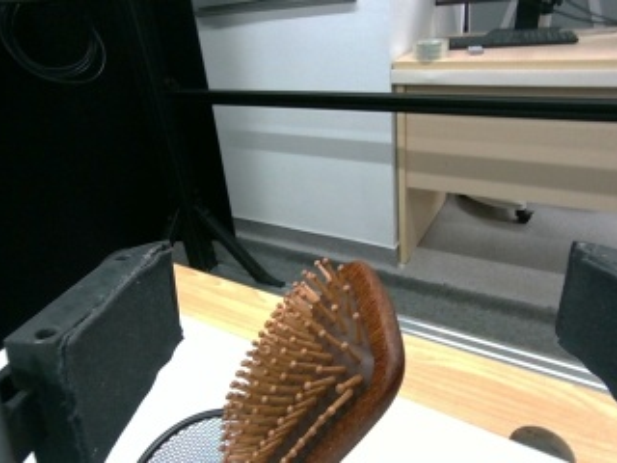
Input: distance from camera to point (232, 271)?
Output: Approximately 170.7 cm
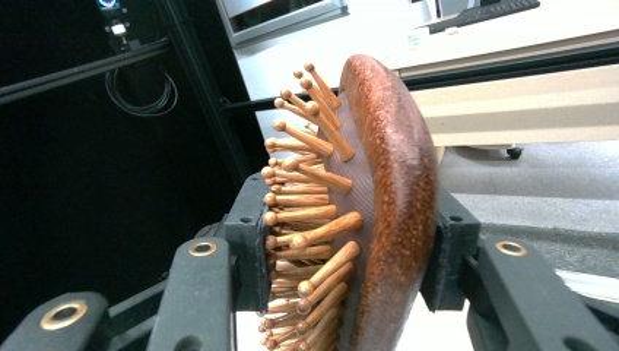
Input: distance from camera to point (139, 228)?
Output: Approximately 132.4 cm
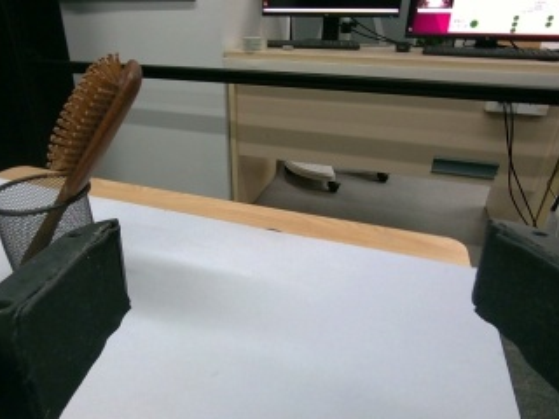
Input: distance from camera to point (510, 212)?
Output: Approximately 143.0 cm
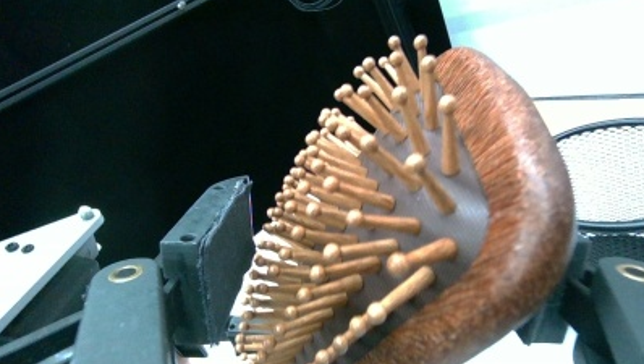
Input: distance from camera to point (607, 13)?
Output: Approximately 109.8 cm
